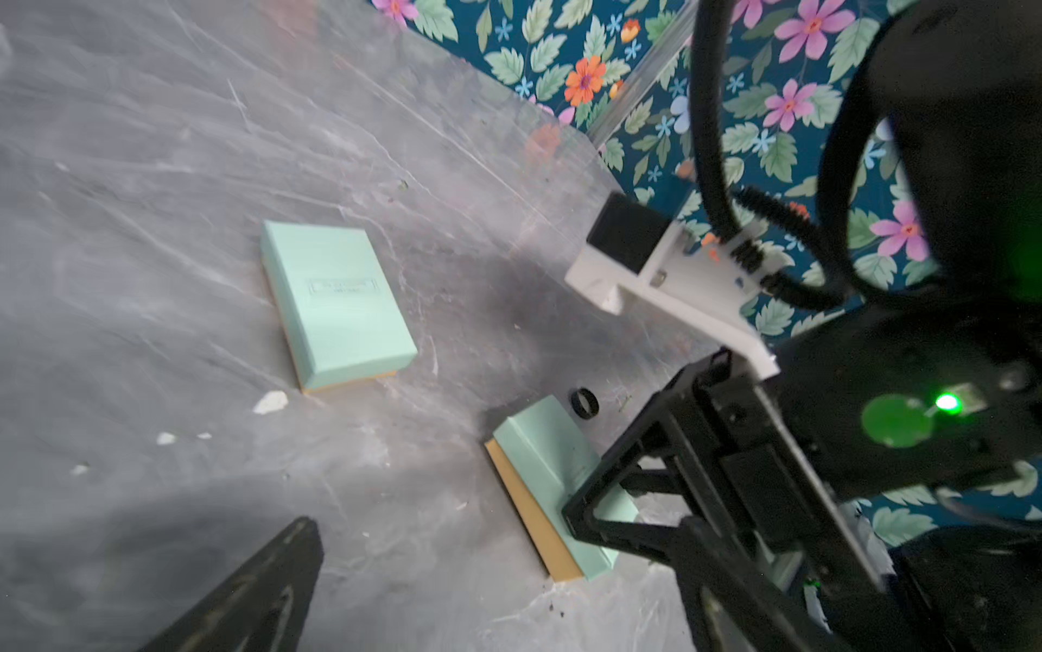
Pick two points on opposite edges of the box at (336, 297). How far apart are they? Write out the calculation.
Real span ≈ 7.8 cm
Opposite edges: (315, 225), (361, 378)
Span in the image = √((361 − 315)² + (378 − 225)²) = 160 px
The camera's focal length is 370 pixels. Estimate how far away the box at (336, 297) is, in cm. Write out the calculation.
Depth = focal length × real span / span in the image = 370 × 7.8 / 160 = 18.0 cm
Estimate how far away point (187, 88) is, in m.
0.224
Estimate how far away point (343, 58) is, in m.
0.351
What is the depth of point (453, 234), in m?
0.302
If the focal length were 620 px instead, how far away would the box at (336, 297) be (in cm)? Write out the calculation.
Depth = focal length × real span / span in the image = 620 × 7.8 / 160 = 30.2 cm
